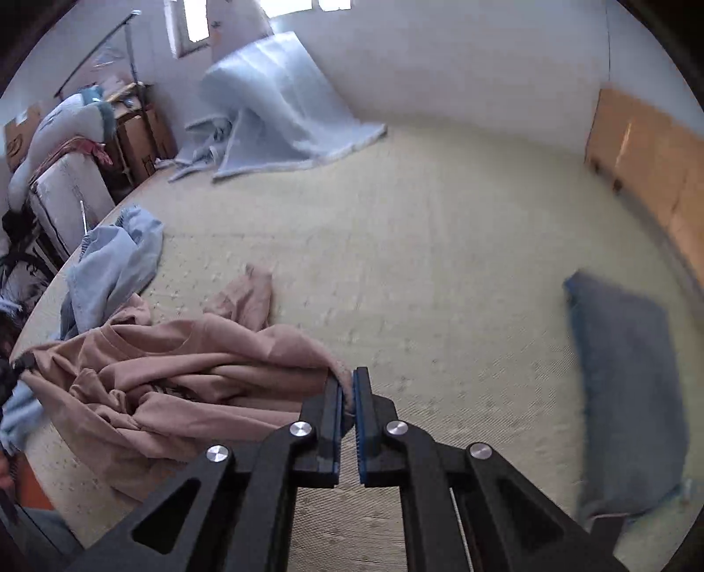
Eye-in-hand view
closer to camera: point <516, 259> or point <366, 138>? point <516, 259>
Please give distance of point <562, 384> from point <516, 259>. 21.4 centimetres
20 centimetres: is point <407, 218> farther than that from the camera? Yes or no? yes
What depth would a depth sensor at the camera report for point <205, 218>? 51.4 centimetres
